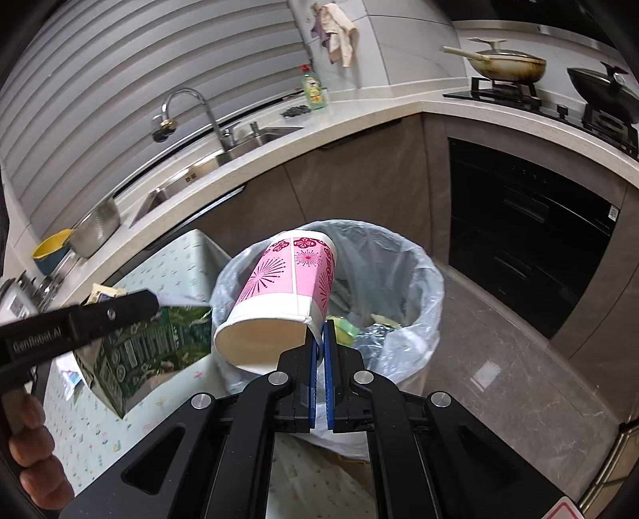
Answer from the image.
Query: Camera-to-yellow-green wrapper located at <346, 331> range? I need it in centimeters.
Result: 35.1 centimeters
Query: Give a pixel on the trash bin, and its distance along the optical axis in centimeters.
Result: <419, 280>, 24.6 centimeters
Query: Locate a pink paper cup and estimate the distance from the camera (centimeters).
Result: <292, 288>, 11.9 centimeters
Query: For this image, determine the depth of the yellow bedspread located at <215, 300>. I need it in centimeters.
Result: I can't answer that: there isn't a yellow bedspread in the photo.
